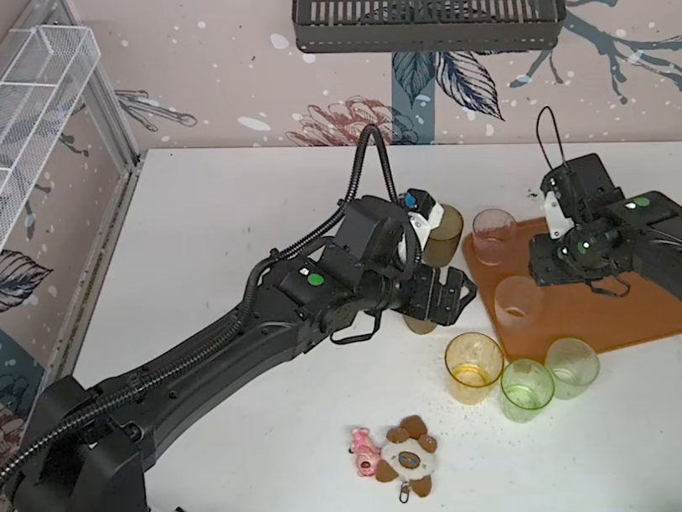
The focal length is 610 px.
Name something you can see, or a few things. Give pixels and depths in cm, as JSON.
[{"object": "black hanging wire basket", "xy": [514, 4], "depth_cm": 95.4}, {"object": "brown flower plush keychain", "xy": [408, 454], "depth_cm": 82.0}, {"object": "pink small toy", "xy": [365, 453], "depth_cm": 81.8}]
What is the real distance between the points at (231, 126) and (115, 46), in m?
0.253
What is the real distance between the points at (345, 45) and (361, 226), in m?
0.411
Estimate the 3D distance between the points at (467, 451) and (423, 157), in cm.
58.1
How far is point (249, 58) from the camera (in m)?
1.114
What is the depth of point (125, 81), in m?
1.135
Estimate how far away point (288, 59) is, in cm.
111.7
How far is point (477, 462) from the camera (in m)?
0.848
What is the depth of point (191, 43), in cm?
108.0
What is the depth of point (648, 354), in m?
0.946
